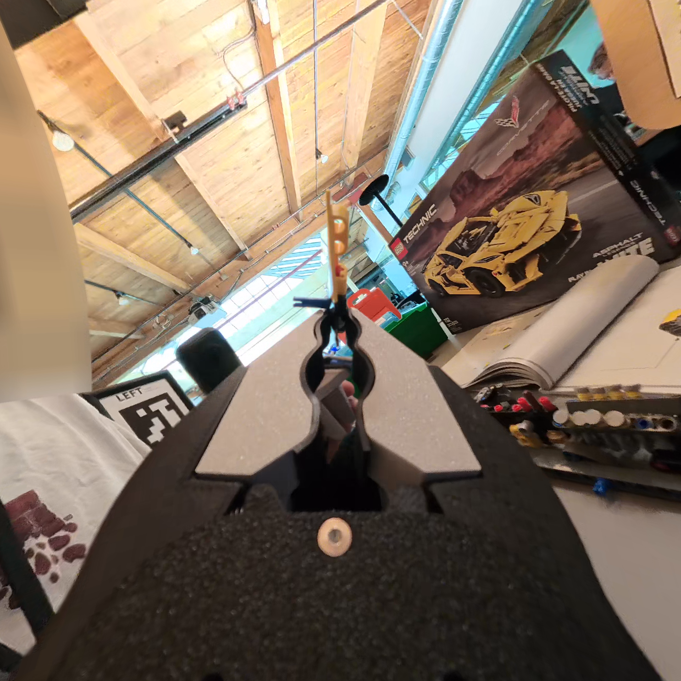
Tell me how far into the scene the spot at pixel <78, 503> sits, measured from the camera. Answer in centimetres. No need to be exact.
27
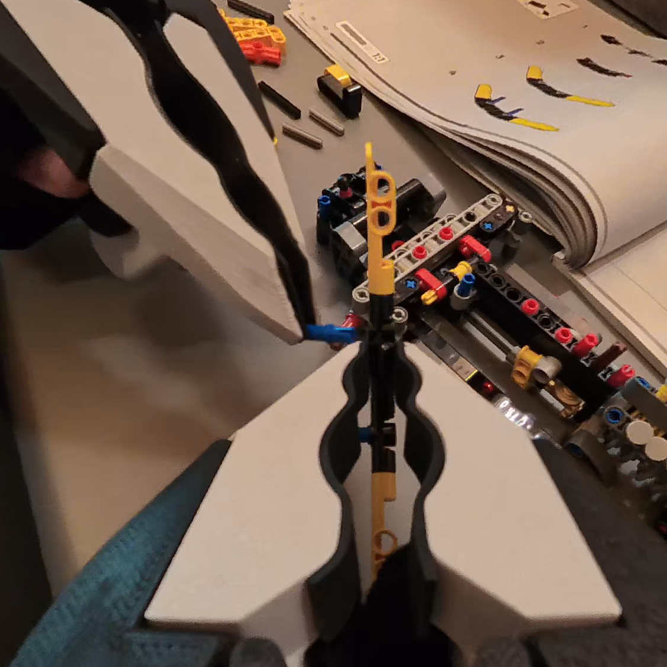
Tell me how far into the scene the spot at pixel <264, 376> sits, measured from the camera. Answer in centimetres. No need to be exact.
20
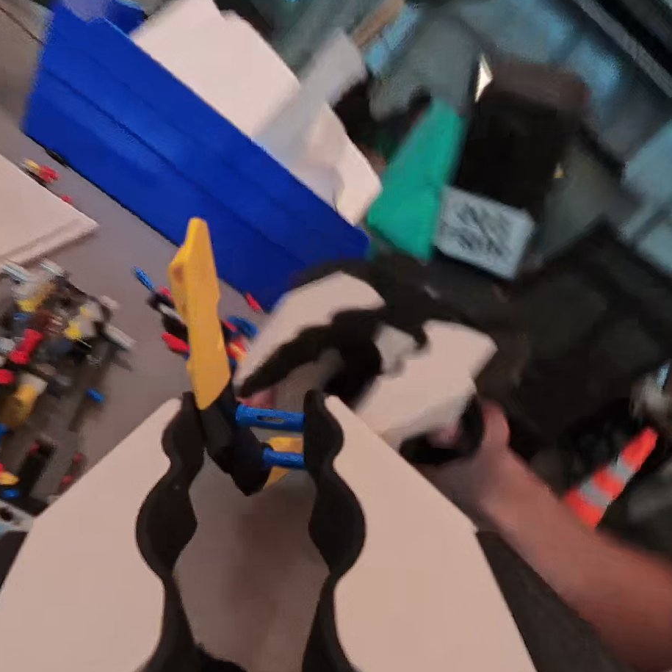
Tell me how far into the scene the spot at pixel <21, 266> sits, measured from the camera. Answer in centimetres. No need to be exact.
32
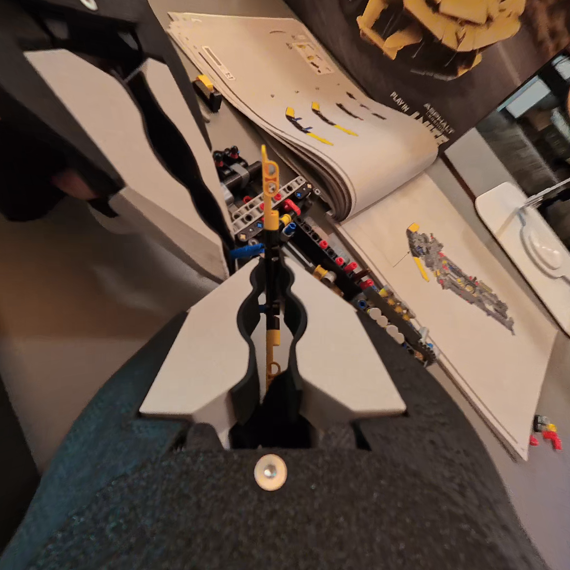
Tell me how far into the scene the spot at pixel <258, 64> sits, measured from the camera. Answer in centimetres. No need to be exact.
29
